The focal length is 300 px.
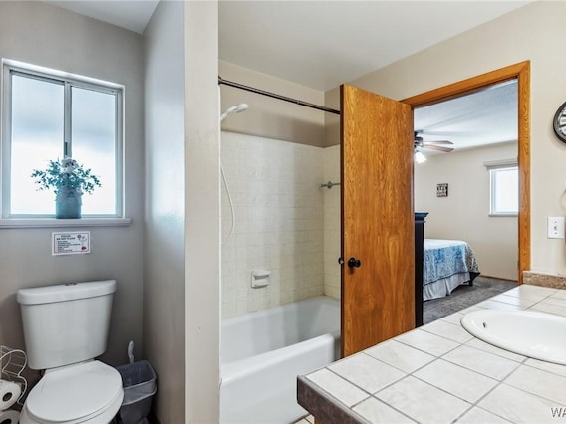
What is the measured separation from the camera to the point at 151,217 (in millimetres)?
1883

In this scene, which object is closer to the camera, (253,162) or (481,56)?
(481,56)

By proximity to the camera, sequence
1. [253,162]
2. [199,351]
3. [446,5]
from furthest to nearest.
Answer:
[253,162] → [446,5] → [199,351]

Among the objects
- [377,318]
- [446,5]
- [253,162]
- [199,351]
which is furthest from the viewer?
[253,162]

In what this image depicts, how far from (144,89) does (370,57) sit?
66.1 inches

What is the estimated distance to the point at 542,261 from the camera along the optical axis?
1.63 m

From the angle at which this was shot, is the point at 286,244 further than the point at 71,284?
Yes

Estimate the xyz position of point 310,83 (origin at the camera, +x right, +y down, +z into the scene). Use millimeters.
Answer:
(257, -1205, 2809)

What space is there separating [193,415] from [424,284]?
11.7 feet

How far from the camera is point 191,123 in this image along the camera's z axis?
4.60 ft

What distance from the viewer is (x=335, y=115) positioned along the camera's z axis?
9.47 ft

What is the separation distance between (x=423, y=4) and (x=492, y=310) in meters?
1.68

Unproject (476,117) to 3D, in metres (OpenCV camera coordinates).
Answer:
(2.49, -1.21, 3.84)

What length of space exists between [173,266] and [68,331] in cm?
72

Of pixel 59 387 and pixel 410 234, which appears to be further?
pixel 410 234

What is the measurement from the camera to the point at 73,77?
1889 millimetres

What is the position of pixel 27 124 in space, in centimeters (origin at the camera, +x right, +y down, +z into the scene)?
(-152, -52, 181)

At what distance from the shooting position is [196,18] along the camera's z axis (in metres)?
1.41

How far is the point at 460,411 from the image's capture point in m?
0.57

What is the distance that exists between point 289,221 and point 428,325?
5.90ft

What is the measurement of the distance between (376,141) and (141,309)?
198 cm

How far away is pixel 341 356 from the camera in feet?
6.49

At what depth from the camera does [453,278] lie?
4.59m
